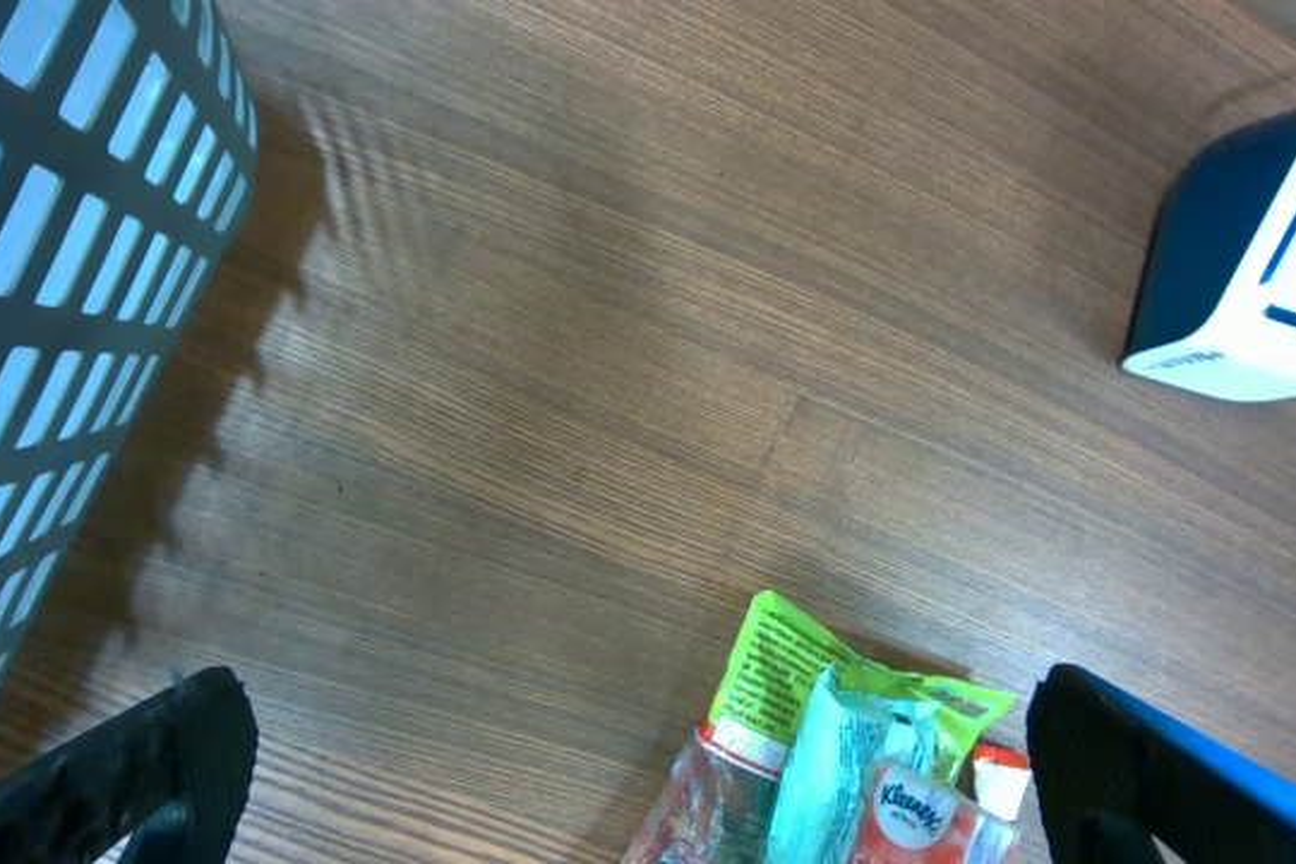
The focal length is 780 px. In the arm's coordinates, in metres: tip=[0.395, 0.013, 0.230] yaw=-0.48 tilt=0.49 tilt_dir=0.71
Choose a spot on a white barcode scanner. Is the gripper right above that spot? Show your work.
White barcode scanner: pixel (1270, 310)
Where the gripper would land: (533, 508)
Gap right in the picture ≈ 0.304 m
Gap up in the picture ≈ 0.088 m
Picture right, in the arm's axes = (cos(yaw), sin(yaw)) = (cos(-0.48), sin(-0.48)) = (0.887, -0.462)
Picture up, in the arm's axes = (-sin(yaw), cos(yaw)) = (0.462, 0.887)
Move = gap right * picture right + gap up * picture up = 0.304 * (0.887, -0.462) + 0.088 * (0.462, 0.887) = (0.310, -0.062) m
New position = tip + move = (0.395, 0.013) + (0.310, -0.062) = (0.705, -0.049) m
Distance to move = sqrt(0.310^2 + (-0.062)^2) = 0.316 m
Lined up (within 0.02 m)? 0.316 >= 0.02, so no
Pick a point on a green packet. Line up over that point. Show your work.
Green packet: pixel (783, 651)
Where the gripper would land: (533, 508)
Gap right in the picture ≈ 0.106 m
Gap up in the picture ≈ -0.060 m
Picture right, in the arm's axes = (cos(yaw), sin(yaw)) = (cos(-0.48), sin(-0.48)) = (0.887, -0.462)
Picture up, in the arm's axes = (-sin(yaw), cos(yaw)) = (0.462, 0.887)
Move = gap right * picture right + gap up * picture up = 0.106 * (0.887, -0.462) + (-0.060) * (0.462, 0.887) = (0.066, -0.102) m
New position = tip + move = (0.395, 0.013) + (0.066, -0.102) = (0.461, -0.089) m
Distance to move = sqrt(0.066^2 + (-0.102)^2) = 0.121 m
Already lined up (within 0.02 m)? 0.121 >= 0.02, so no
